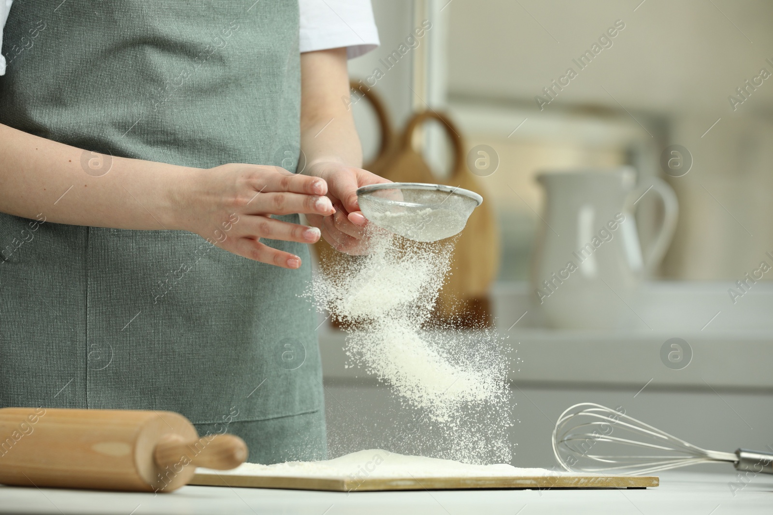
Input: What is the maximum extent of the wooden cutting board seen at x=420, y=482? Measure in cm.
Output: 31.6 centimetres
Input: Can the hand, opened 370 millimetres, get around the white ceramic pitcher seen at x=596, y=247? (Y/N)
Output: Y
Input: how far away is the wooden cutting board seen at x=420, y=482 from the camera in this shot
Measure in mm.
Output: 730 millimetres
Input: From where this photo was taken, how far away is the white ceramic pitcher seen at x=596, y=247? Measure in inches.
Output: 58.4 inches
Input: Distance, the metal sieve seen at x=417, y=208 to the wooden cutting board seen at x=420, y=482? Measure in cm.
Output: 20.8 centimetres
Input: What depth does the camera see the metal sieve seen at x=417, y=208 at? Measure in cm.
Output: 81.9 centimetres
